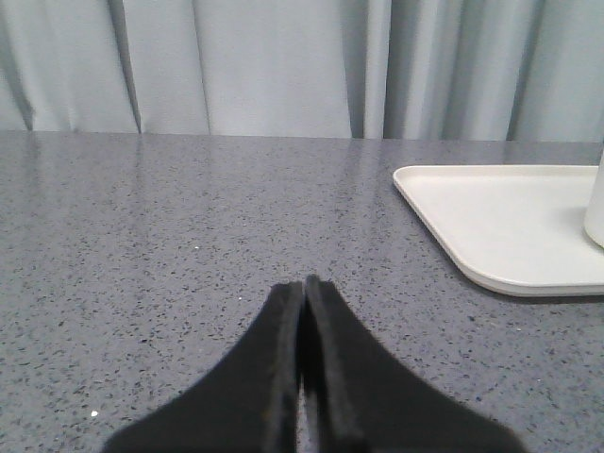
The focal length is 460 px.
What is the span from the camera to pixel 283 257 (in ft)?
1.031

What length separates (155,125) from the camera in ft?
1.954

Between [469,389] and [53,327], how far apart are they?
0.679 feet

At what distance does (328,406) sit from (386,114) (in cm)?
58.6

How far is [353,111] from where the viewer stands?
0.613 meters

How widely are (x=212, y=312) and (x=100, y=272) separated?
8.7 centimetres

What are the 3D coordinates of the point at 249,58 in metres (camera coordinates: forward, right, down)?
(0.567, -0.065, -0.179)

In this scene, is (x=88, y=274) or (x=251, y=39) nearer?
(x=88, y=274)

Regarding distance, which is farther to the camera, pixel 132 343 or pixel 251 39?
pixel 251 39

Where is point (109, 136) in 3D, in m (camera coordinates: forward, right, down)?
(0.586, -0.244, -0.087)

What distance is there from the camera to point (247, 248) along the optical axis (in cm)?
32.4

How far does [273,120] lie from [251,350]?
538 millimetres

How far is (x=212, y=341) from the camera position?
0.766ft

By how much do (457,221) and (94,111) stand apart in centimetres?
45.6

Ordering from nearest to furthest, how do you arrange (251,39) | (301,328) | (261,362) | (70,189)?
(261,362)
(301,328)
(70,189)
(251,39)

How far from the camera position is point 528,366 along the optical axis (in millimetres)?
223

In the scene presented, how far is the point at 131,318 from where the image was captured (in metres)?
0.249

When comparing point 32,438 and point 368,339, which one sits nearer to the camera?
point 368,339

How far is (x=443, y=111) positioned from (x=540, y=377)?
0.468m

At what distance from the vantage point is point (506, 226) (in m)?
0.369

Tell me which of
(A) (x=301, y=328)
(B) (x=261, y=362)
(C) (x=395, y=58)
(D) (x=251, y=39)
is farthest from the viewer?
(C) (x=395, y=58)

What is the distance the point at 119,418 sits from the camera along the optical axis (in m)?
0.189

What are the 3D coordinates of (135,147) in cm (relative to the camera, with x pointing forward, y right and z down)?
(54.2, -19.5, -6.7)
